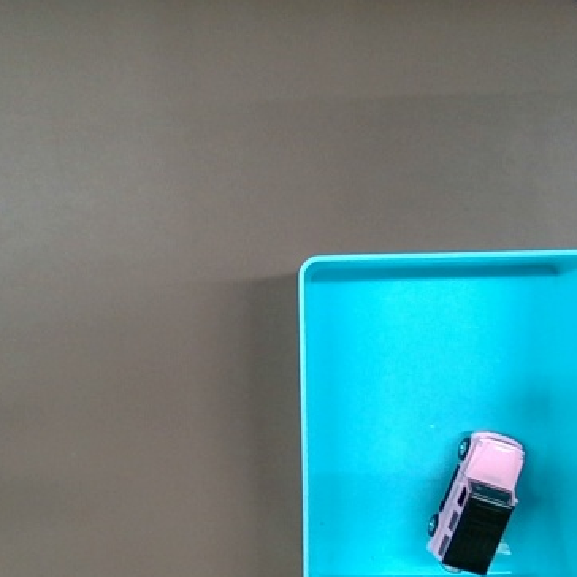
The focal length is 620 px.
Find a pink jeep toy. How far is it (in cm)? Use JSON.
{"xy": [466, 528], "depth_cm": 54.5}
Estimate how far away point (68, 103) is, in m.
0.539
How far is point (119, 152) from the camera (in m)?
0.545
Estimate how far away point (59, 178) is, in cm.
55.1
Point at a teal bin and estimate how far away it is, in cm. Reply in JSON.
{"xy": [428, 347], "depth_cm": 56.4}
